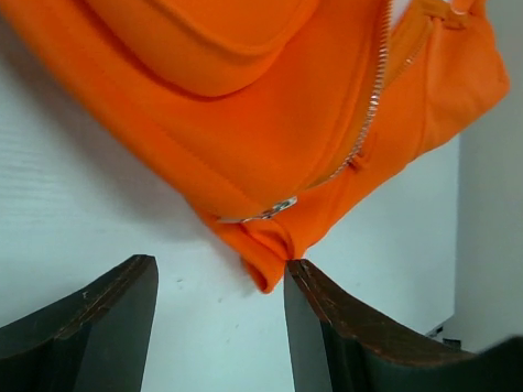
the jacket at (250,89) forward offset from the gripper tips along the tool axis (cm): 8.4
the jacket at (250,89) horizontal offset from tool tip (cm): right: 1.2
